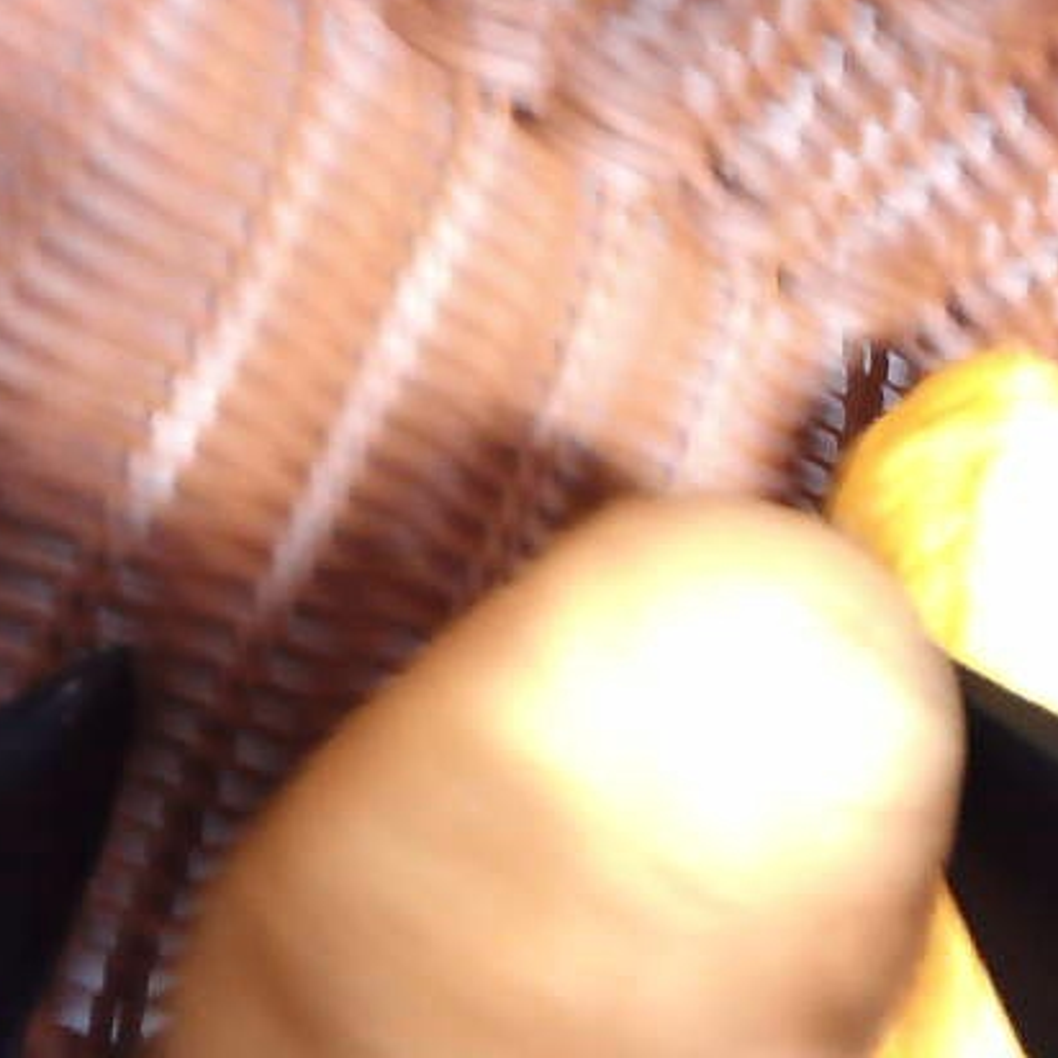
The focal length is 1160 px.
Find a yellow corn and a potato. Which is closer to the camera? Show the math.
Yellow corn: at (1007, 522), depth ≈ 13.8 cm
Potato: at (648, 853), depth ≈ 8.6 cm
Depths: 8.6 < 13.8
Closer to the camera: potato
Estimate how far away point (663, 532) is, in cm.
10.0
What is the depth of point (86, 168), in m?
0.133
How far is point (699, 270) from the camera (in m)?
0.169
